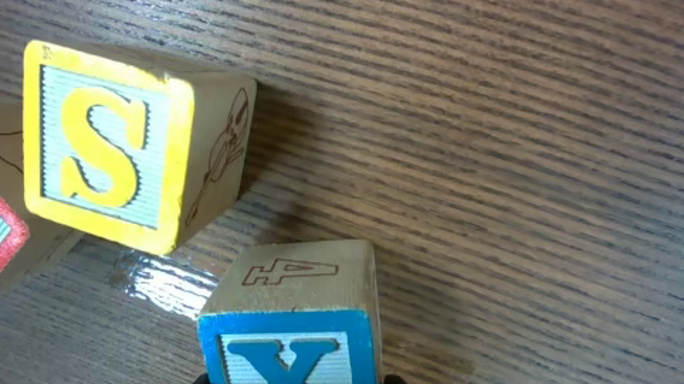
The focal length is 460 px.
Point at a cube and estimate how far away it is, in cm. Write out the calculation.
Pixel: (288, 319)
Endpoints: (205, 354), (379, 343)
Apparent size = sqrt((379 - 205)**2 + (354 - 343)**2) = 174 px
Actual size ~ 3.0 cm
Distance from the camera = focal length * actual size / apparent size = 460 * 3.0 / 174 = 7.9 cm
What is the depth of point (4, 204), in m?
0.082
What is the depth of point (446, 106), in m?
0.088
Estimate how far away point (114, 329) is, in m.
0.125
